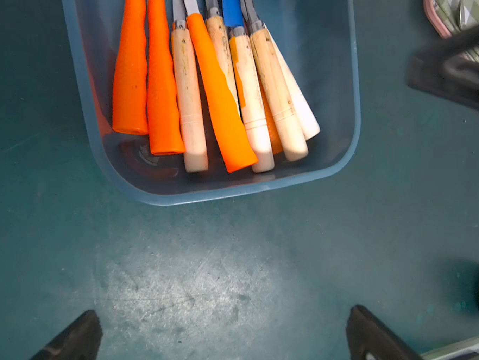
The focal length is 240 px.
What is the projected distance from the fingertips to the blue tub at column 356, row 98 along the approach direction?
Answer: 187 millimeters
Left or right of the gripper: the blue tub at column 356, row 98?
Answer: right
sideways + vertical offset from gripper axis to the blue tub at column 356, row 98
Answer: 139 millimeters right, then 62 millimeters up
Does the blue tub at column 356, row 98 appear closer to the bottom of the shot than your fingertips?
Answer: no
